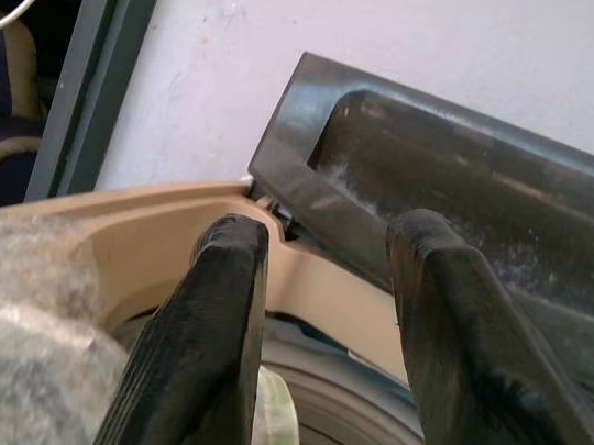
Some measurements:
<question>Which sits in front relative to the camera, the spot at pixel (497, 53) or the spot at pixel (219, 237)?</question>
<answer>the spot at pixel (219, 237)</answer>
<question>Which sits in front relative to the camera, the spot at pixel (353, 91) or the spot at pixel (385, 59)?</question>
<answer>the spot at pixel (353, 91)</answer>
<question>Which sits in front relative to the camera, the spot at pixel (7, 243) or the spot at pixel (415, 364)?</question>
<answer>the spot at pixel (415, 364)</answer>
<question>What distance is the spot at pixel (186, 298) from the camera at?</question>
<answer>approx. 6.5 centimetres</answer>
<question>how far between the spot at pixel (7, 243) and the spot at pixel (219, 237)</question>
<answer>approx. 14.7 centimetres</answer>
